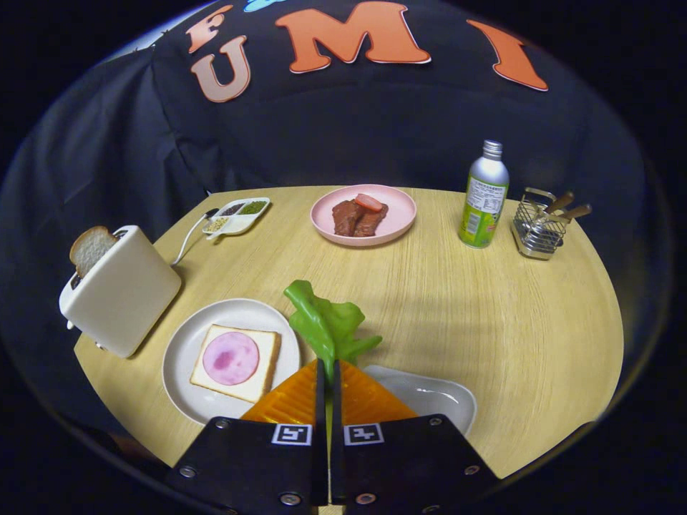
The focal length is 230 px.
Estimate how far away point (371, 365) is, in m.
0.234
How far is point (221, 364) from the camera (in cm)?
22.9
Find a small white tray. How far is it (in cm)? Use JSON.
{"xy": [239, 222], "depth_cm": 50.6}
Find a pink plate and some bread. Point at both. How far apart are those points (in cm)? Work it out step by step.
Pink plate: at (321, 213), depth ≈ 46.4 cm
Bread: at (248, 390), depth ≈ 20.6 cm
Gap in the image plane ≈ 28.3 cm
Depth gap = 46.4 - 20.6 = 25.8 cm
Total distance = √(gap in the image plane² + depth gap²) = √(28.3² + 25.8²) = 38.3 cm
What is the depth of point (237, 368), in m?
0.225
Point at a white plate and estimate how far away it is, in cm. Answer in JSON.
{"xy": [242, 313], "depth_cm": 30.2}
